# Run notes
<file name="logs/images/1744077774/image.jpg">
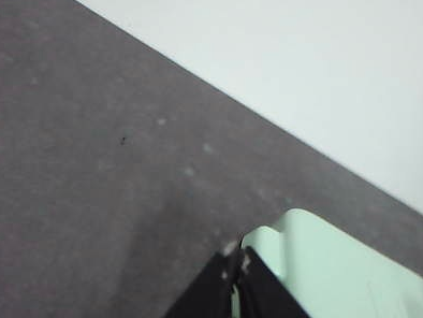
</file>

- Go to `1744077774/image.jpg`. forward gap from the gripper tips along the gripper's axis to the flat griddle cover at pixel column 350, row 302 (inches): 6.2
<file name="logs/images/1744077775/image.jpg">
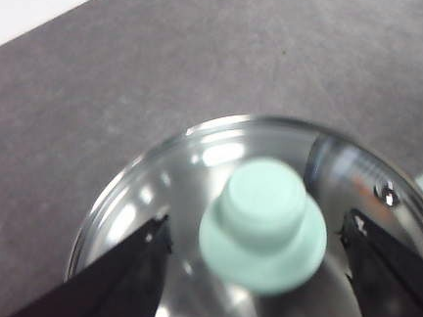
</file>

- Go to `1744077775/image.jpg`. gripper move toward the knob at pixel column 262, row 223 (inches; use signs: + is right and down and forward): 0.1, 0.7, 0.7
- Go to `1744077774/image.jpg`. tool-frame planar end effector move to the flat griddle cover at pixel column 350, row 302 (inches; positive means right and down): 3.1, 5.6
